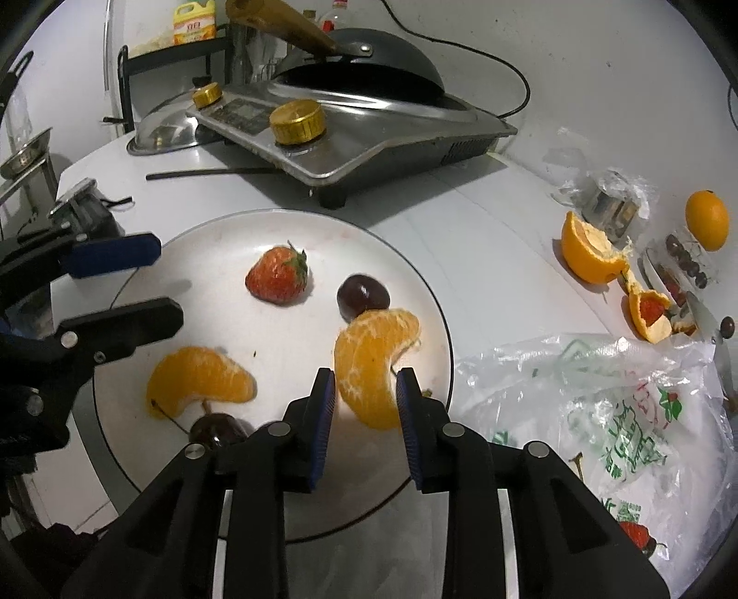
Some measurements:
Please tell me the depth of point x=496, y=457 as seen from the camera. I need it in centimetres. 6.9 centimetres
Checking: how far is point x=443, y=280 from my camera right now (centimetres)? 20.8 centimetres
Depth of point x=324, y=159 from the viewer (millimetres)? 166 millimetres
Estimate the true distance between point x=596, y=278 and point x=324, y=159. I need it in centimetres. 27.8 centimetres
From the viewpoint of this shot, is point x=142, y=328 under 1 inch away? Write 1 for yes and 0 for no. 0
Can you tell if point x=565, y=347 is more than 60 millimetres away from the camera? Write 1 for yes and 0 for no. 1
